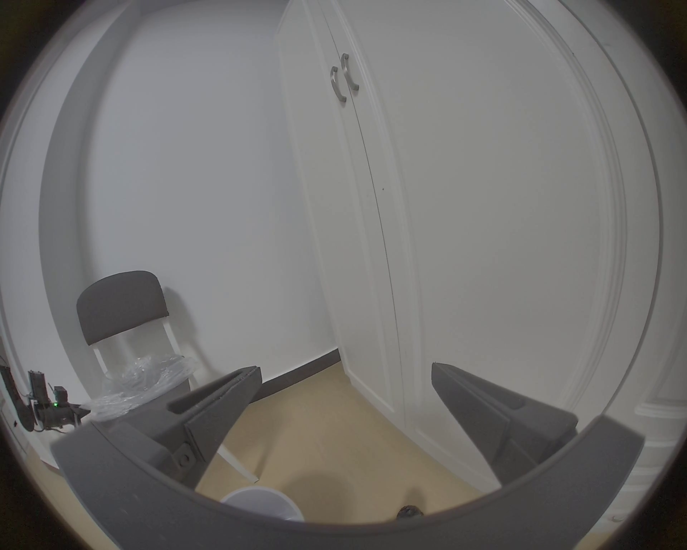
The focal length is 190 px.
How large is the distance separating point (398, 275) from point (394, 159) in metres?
0.21

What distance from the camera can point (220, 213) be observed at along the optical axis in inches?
26.87

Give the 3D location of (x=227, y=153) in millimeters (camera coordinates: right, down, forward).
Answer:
(-524, -552, 650)

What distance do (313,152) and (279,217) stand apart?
40.4 centimetres

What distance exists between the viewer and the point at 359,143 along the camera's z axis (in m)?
0.32

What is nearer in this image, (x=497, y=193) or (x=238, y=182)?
(x=497, y=193)

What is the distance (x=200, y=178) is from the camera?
2.015 feet

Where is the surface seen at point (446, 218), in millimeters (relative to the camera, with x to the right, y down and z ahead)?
(142, -80, 229)

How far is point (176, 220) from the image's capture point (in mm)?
589

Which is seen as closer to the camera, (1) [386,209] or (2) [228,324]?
(1) [386,209]

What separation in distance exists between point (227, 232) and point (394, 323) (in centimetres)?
74.8

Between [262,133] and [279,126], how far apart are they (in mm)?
99

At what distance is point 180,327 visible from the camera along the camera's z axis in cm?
62.9

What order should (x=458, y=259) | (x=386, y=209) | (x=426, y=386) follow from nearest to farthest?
(x=458, y=259) < (x=386, y=209) < (x=426, y=386)

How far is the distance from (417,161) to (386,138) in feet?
0.25

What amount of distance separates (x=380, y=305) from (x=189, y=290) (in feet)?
2.54

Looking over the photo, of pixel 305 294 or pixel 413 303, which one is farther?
pixel 305 294

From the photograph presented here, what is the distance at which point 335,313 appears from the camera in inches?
27.00

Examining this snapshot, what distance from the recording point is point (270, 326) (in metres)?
0.84

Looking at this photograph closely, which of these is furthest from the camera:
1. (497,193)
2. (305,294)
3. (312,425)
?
(305,294)

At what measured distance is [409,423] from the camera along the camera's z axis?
453 mm

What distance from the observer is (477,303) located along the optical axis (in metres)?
0.22

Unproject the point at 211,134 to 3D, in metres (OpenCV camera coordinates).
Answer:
(-0.602, -0.643, 0.597)
